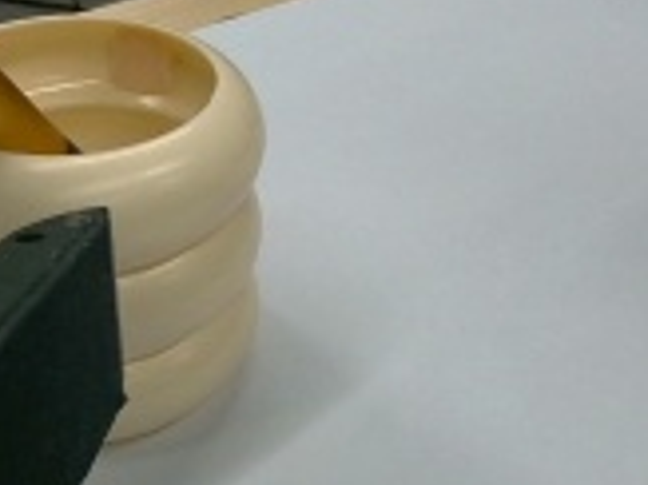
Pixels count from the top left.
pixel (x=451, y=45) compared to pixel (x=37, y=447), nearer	pixel (x=37, y=447)
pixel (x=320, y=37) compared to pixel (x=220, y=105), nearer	pixel (x=220, y=105)
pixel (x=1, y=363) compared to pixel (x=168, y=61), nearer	pixel (x=1, y=363)
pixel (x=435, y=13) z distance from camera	54.8 centimeters
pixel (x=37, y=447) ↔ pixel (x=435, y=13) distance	50.7 centimeters
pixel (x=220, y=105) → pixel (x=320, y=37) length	28.5 centimeters
